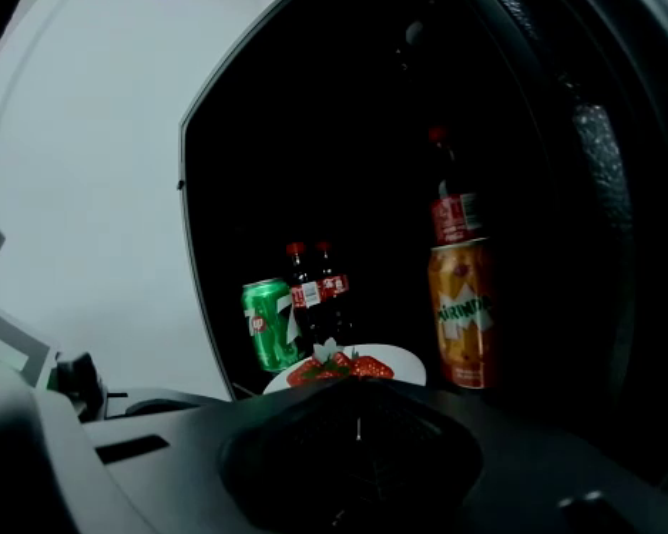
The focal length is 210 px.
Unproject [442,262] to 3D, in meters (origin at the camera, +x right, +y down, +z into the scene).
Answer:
(0.083, -0.004, 0.152)

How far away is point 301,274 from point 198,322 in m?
0.351

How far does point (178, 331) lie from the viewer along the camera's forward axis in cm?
45.1

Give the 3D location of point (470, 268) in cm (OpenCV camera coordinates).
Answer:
(9.7, 0.0, 13.6)

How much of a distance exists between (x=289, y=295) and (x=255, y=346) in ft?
0.267

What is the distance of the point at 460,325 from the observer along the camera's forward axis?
0.466 feet

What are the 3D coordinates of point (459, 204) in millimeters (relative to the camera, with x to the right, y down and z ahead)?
(126, -65, 192)

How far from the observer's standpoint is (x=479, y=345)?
0.439 feet

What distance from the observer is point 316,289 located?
32.9 centimetres

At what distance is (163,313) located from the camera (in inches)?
16.96

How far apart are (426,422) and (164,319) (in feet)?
1.860

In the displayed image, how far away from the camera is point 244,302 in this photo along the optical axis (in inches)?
10.60

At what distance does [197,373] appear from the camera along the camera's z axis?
462 mm

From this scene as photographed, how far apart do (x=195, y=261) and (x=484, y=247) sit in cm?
31.4

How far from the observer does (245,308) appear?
26.7 cm

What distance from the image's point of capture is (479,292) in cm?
13.3
